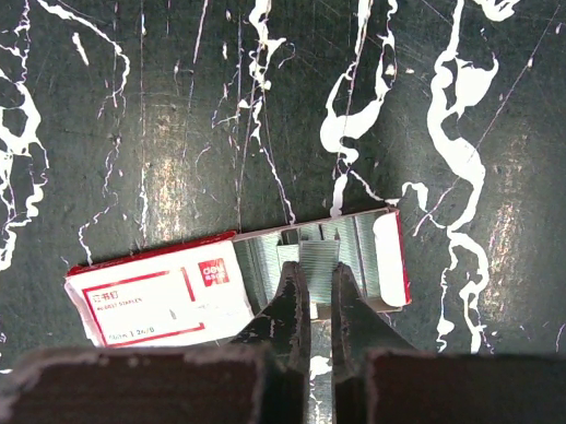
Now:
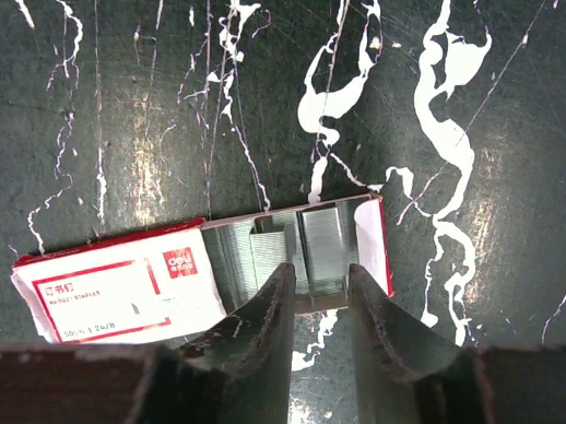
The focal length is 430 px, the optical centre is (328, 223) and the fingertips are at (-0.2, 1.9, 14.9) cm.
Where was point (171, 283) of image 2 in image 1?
[205, 291]
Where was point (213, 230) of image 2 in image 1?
[243, 242]
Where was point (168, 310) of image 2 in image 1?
[202, 316]
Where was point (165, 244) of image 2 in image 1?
[200, 255]
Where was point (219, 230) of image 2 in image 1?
[248, 242]
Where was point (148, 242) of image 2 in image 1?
[184, 253]
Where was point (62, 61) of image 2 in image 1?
[112, 93]
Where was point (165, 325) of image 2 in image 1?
[199, 329]
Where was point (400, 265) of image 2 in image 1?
[417, 274]
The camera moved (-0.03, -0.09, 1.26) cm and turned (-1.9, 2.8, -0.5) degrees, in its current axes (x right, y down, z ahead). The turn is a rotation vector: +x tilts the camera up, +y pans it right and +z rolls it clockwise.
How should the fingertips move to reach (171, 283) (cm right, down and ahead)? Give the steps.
In image 1: (205, 291)
Lens distortion: small
With the camera's turn undone = (205, 291) rotated by (1.9, -2.8, 0.5) degrees = (182, 276)
Shift in x = 182 - 171 = 11 px
Pixels from centre = 182 - 328 = -146 px
Depth = (focal length * move right - pixels from centre * move ahead) / shift = (430 * (-0.03) - (-146) * 1.26) / 11 = (-12.9 - (-183.96)) / 11 = 171.06 / 11 = 15.6 cm
Right of the camera = (x - centre x) * depth / focal length = (171 - 328) * 15.6 / 430 = -5.7 cm
Down from the camera = (y - centre y) * depth / focal length = (283 - 223) * 15.6 / 430 = 2.2 cm
Offset = (right, down, depth) - fingertips = (-5.7, 2.2, 15.6) - (-0.2, 1.9, 14.9) = (-5.5, 0.3, 0.7) cm
If I closed now, would that point be between the fingertips? no
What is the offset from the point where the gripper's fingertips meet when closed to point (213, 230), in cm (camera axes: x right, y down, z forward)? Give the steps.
In image 1: (243, 242)
Lens distortion: small
With the camera's turn undone = (243, 242) rotated by (1.9, -2.8, 0.5) degrees = (221, 227)
Shift in x = 221 - 213 = 8 px, too small to triangulate
Estimated depth ≈ 14.7 cm
Right of the camera = (x - centre x) * depth / focal length = (213 - 328) * 14.7 / 430 = -3.9 cm
Down from the camera = (y - centre y) * depth / focal length = (230 - 223) * 14.7 / 430 = 0.2 cm
Offset = (right, down, depth) - fingertips = (-3.9, 0.2, 14.7) - (-0.2, 1.9, 14.9) = (-3.7, -1.7, -0.2) cm
If I closed now, would that point be between the fingertips? maybe
